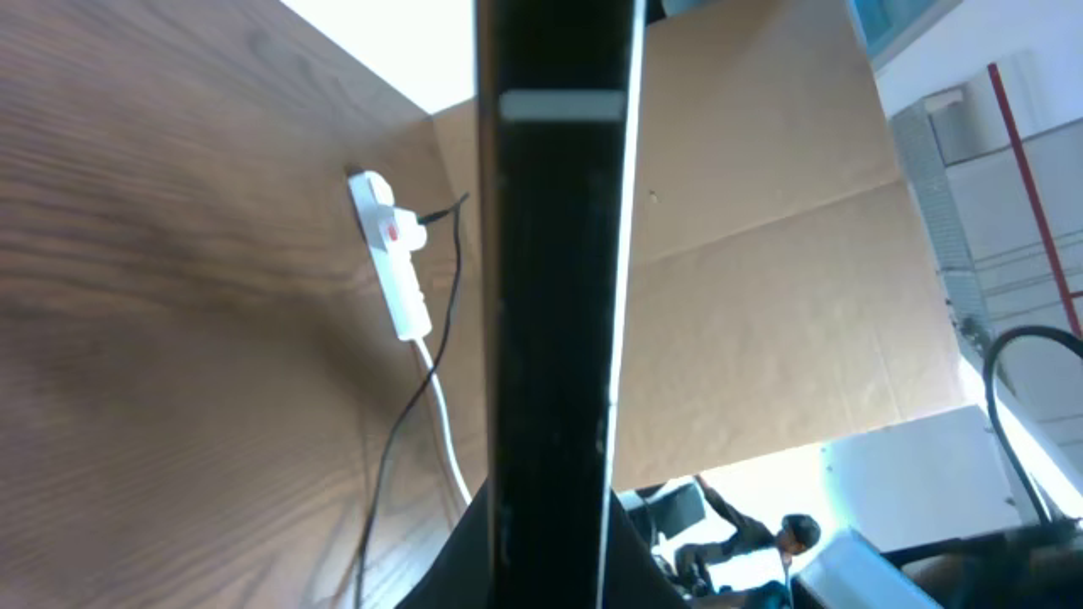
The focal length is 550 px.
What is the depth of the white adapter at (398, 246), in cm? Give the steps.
Real size ≈ 20.3 cm
Edges: (375, 174), (427, 333)
Size in pixels = √((427 − 375)² + (333 − 174)²) = 167 px
Depth = focal length × real size / size in pixels = 550 × 20.3 / 167 = 66.9 cm
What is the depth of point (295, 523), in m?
0.40
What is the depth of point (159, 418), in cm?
32.1
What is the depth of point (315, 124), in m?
0.62
